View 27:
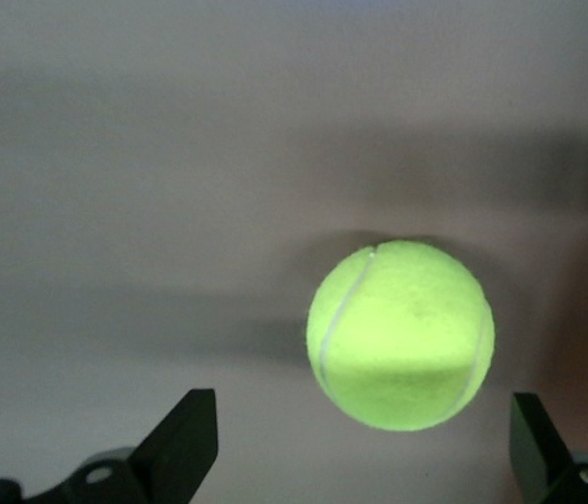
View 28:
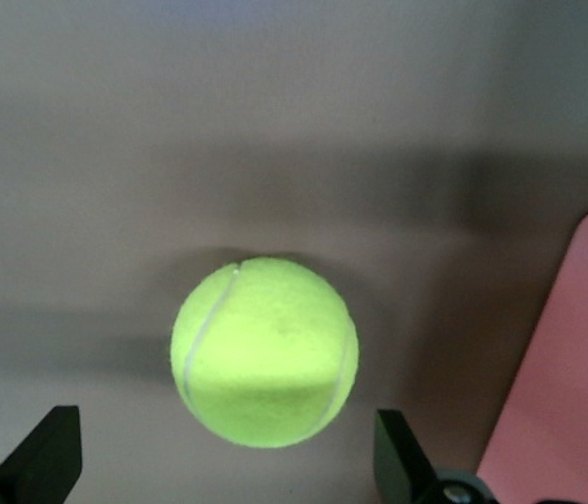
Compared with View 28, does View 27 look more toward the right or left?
Left
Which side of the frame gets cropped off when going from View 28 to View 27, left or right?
Right
